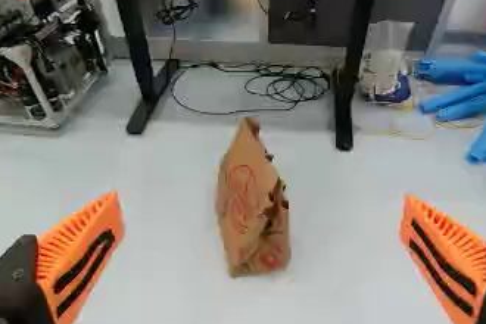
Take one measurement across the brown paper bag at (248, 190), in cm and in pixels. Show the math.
Physical size ~ 44.3 cm
Edges: (238, 127), (262, 272)
Apparent size = sqrt((262 - 238)**2 + (272 - 127)**2) = 147 px
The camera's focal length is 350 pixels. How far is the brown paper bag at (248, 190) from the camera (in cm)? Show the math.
Distance from the camera = focal length * physical size / apparent size = 350 * 44.3 / 147 = 105.5 cm
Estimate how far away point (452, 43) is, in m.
1.743
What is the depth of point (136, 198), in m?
1.254
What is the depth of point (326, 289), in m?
1.010
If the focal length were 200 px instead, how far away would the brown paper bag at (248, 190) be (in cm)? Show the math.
Distance from the camera = focal length * physical size / apparent size = 200 * 44.3 / 147 = 60.3 cm
